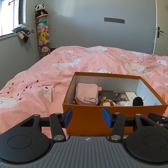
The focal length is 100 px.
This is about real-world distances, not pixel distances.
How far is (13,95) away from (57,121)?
1.334ft

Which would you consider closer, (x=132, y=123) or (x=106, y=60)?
(x=132, y=123)

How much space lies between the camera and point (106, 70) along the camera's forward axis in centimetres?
51.1

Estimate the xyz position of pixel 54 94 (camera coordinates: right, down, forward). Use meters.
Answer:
(-0.122, 0.042, 0.391)

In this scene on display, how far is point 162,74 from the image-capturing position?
57.9 centimetres

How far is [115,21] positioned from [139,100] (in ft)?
6.380

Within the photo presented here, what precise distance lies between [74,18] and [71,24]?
15.2cm

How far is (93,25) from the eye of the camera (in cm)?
169.9

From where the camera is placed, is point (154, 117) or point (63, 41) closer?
point (154, 117)

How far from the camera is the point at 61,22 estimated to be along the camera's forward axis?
5.657 feet

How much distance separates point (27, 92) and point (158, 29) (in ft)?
7.879

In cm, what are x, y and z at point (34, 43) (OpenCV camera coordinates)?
(-105.2, -86.1, 172.2)

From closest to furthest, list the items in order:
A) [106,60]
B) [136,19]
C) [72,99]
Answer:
[72,99] → [106,60] → [136,19]

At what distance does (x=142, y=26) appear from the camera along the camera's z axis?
1.497m

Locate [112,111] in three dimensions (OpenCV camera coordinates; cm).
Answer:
(6.4, 6.1, 20.2)

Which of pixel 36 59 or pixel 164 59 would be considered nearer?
pixel 164 59

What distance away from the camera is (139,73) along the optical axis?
577 mm

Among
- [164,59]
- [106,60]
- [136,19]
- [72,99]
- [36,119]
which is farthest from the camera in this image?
[136,19]

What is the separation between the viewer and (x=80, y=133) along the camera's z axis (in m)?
0.249

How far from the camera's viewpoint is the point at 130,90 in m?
0.416

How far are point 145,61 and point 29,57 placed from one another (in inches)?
74.53

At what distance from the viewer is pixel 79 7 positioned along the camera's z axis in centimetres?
153.1

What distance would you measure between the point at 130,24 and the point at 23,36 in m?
2.050
